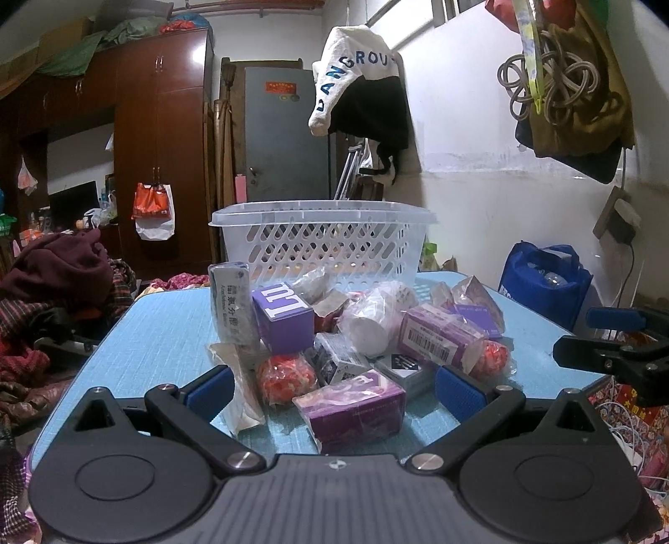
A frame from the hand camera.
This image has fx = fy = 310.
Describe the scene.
Several wrapped packages and small boxes are piled on a table in front of a plastic basket, with a gripper's dark jaws in the foreground. Behind them is a cluttered room with a tall brown wardrobe, a grey door and a hanging black and white garment. Clothes are heaped on the left, and bags hang on the wall at the right.
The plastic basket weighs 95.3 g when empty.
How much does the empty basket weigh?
The empty basket weighs 95.3 g.
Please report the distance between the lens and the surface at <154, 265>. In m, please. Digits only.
2.224
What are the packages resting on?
A light blue tabletop.
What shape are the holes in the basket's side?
The holes are small slanted ovals.
